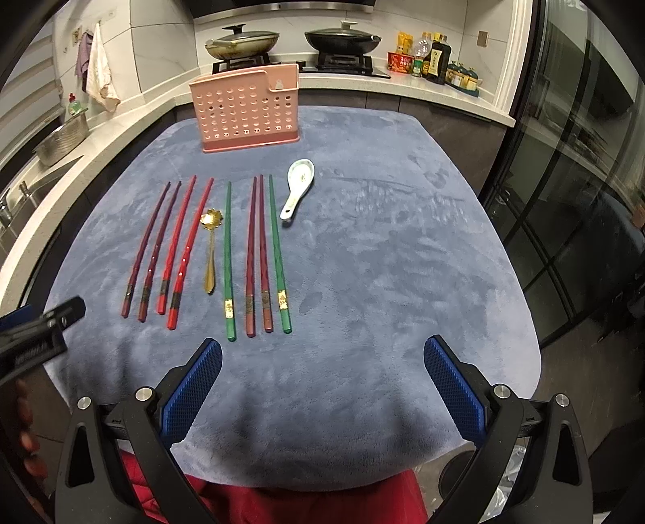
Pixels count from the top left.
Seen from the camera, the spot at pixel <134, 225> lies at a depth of 11.3 in.
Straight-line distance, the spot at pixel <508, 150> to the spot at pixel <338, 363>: 46.5 in.
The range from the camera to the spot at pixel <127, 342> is 7.6 in.
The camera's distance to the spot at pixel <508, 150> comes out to 31.2 in.
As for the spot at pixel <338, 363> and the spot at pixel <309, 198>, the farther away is the spot at pixel <309, 198>.
